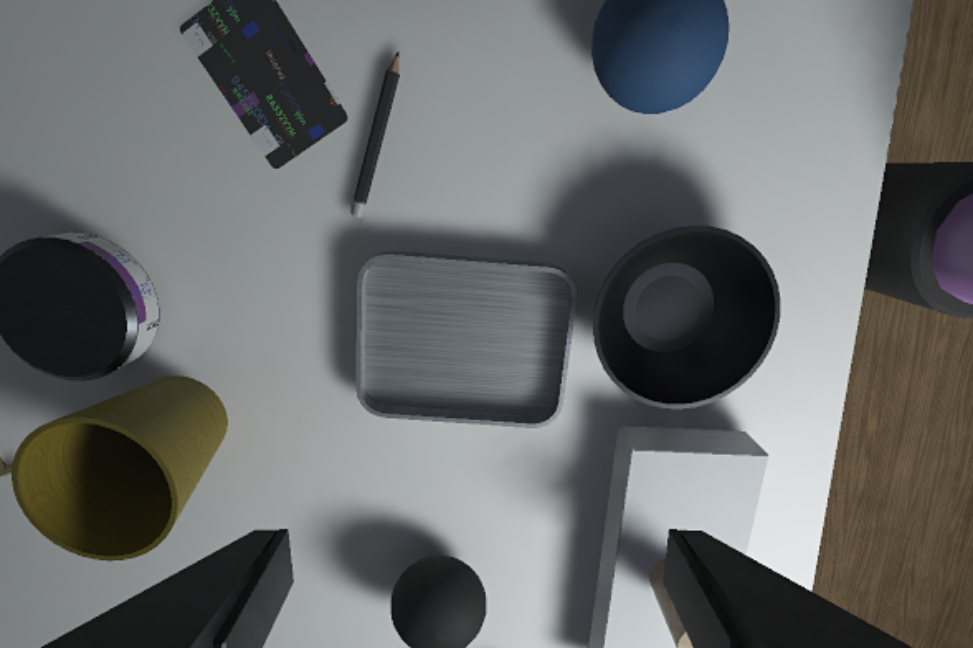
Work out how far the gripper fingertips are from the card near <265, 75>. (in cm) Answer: 33.9 cm
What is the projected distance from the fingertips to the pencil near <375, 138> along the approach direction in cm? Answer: 28.7 cm
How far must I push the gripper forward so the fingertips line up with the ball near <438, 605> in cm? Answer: 24.3 cm
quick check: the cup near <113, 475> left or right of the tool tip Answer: Left
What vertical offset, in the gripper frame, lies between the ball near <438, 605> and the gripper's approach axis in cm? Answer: Down 19.3 cm
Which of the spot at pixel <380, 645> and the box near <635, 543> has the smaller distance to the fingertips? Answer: The box near <635, 543>
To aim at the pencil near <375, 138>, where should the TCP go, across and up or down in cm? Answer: Left 5.9 cm, up 8.9 cm
